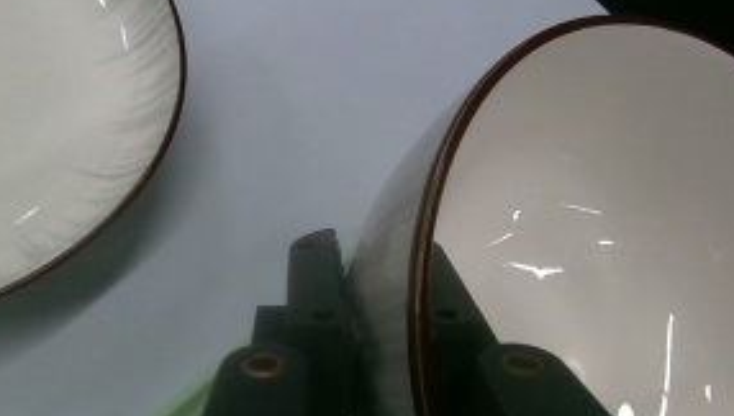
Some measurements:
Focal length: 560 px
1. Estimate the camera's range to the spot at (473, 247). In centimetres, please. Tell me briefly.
Looks like 13.4 cm.
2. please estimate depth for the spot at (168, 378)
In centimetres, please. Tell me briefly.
Close to 16.6 cm.
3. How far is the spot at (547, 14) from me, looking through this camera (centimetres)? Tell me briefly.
33.4 cm or so.
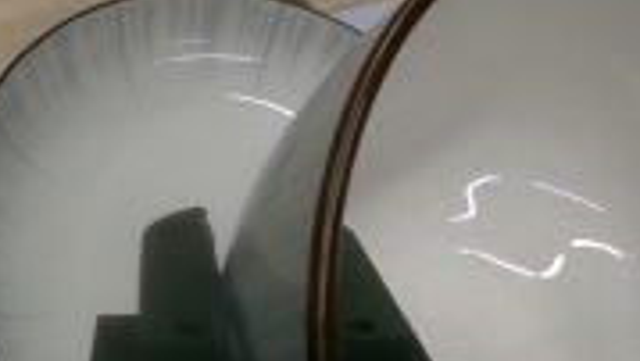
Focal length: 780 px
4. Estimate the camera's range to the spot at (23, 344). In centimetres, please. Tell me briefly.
Looks like 19.0 cm.
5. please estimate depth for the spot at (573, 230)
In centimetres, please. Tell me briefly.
Close to 13.7 cm.
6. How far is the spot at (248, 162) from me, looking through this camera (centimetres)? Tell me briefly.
26.4 cm or so.
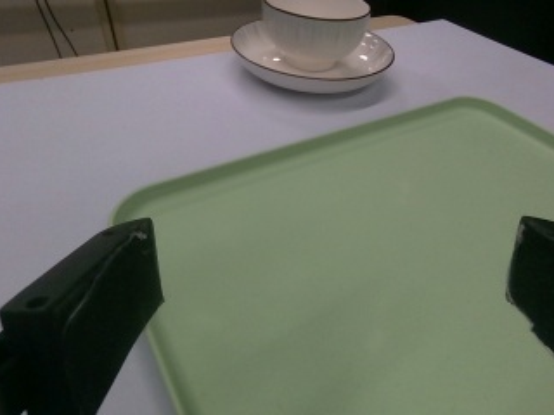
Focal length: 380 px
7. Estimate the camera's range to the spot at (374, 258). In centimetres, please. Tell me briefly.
Looks like 23.3 cm.
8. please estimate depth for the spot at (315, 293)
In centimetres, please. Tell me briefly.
Close to 21.3 cm.
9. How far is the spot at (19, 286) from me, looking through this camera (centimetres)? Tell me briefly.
21.0 cm or so.
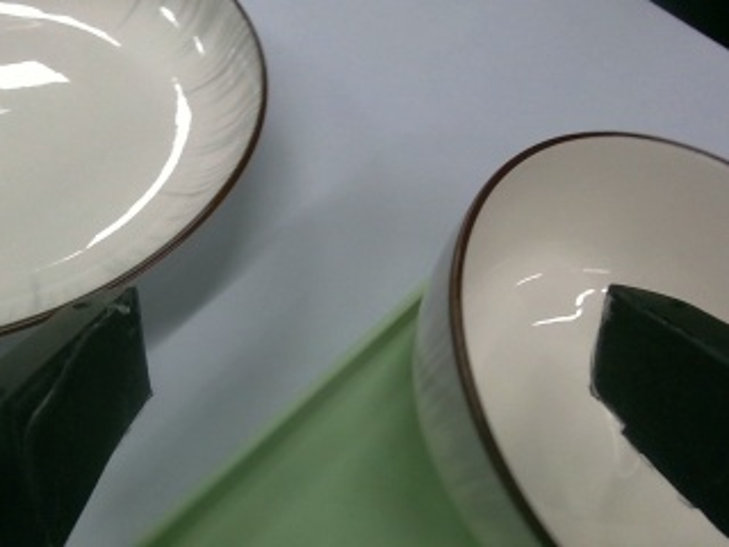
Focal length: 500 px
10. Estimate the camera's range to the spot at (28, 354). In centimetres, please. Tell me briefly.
Looks like 6.2 cm.
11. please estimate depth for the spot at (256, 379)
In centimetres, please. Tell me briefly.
Close to 14.3 cm.
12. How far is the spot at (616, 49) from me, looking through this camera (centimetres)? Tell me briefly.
27.7 cm or so.
